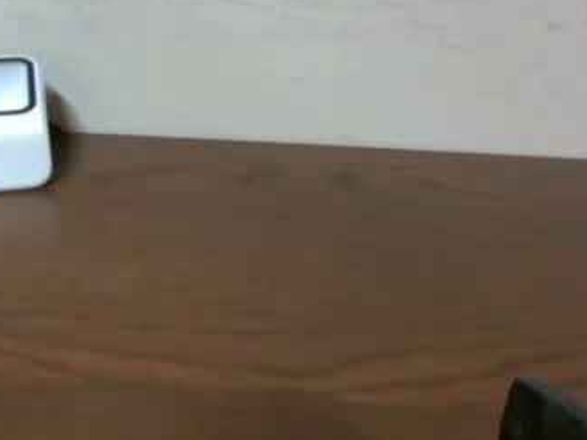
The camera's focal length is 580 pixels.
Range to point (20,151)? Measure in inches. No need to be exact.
17in.
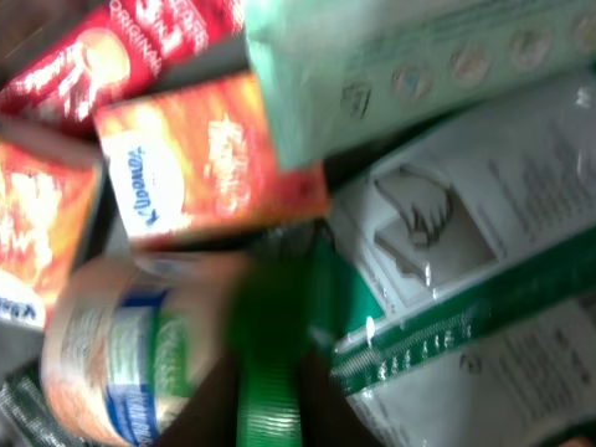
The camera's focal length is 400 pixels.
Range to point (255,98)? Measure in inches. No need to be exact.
5in.
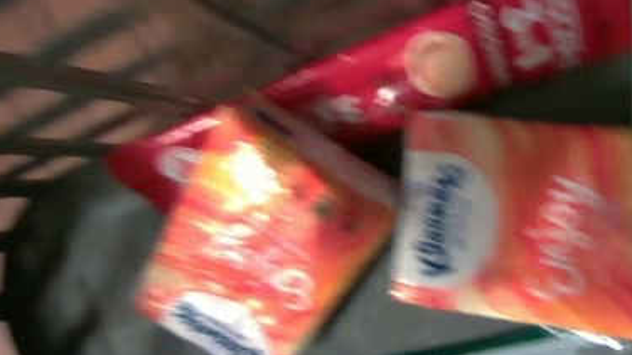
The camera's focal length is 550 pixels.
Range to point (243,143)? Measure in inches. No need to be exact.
6in.
